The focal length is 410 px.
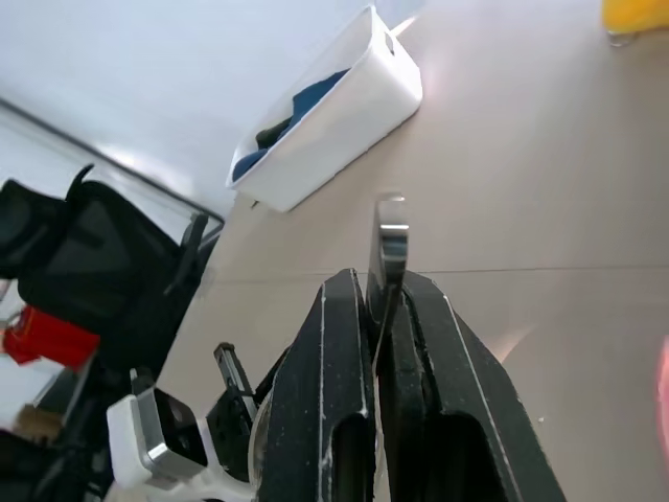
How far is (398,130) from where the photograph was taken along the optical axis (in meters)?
0.439

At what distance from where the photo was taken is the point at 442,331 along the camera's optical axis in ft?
0.221

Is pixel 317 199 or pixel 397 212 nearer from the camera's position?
pixel 397 212

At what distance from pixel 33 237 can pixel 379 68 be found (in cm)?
90.4

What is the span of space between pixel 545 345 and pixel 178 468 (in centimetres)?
20.3

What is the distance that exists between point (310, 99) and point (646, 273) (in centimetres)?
37.1

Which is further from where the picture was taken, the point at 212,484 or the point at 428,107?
the point at 428,107

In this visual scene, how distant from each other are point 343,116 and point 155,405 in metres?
0.316

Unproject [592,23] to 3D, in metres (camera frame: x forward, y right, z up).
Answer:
(0.302, 0.193, 0.167)

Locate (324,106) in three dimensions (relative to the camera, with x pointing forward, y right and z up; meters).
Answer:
(0.405, -0.006, 0.141)

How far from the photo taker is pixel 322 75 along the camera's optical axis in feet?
1.571

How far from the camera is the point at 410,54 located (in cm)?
49.6

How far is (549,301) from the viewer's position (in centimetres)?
23.1

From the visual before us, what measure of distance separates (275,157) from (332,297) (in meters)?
0.410

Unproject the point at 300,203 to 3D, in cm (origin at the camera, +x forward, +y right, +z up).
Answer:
(54.6, -4.0, 6.2)

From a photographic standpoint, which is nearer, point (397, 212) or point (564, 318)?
point (397, 212)

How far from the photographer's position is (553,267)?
237 mm

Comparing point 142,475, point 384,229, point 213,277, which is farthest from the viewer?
point 213,277

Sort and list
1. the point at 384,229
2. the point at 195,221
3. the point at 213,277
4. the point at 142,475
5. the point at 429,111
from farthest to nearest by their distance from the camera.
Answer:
the point at 195,221 → the point at 213,277 → the point at 429,111 → the point at 142,475 → the point at 384,229

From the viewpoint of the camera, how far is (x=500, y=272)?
263 millimetres

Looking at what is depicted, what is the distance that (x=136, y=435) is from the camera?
0.661 feet

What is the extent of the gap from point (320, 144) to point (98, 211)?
28.78 inches

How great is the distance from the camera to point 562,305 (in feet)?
0.734
